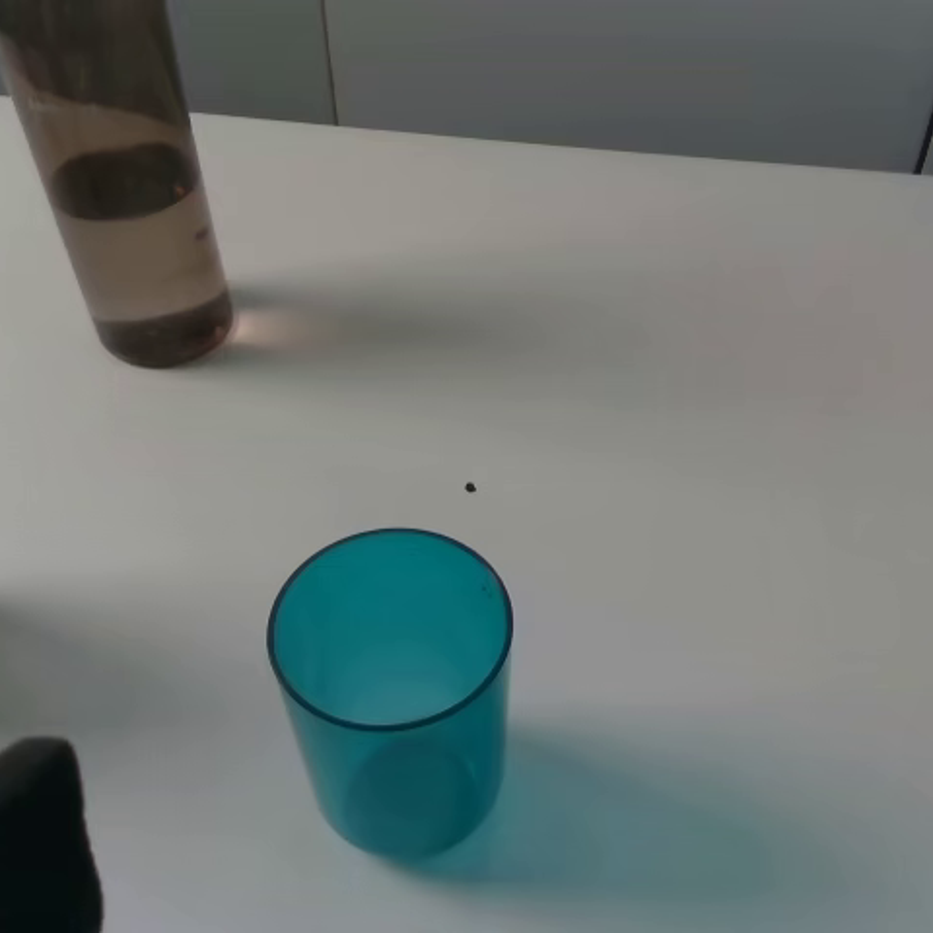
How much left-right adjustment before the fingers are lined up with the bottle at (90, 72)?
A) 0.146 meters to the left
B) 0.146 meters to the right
A)
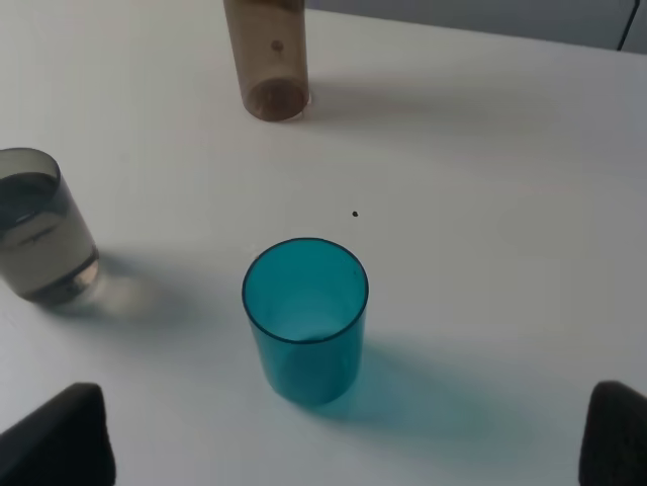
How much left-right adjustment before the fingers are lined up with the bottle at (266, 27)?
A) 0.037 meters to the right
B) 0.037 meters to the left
B)
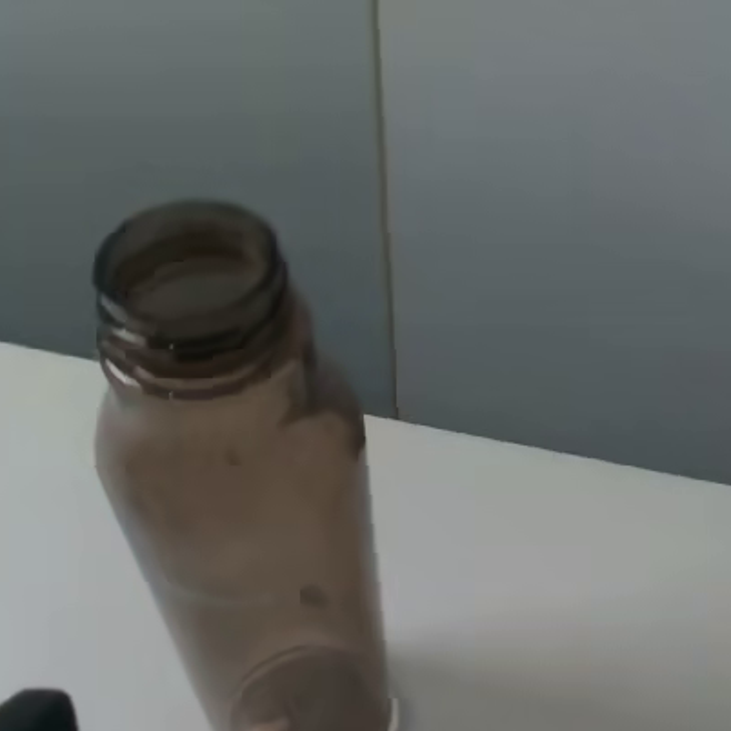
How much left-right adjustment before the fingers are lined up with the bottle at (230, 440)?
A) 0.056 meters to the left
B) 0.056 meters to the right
A)
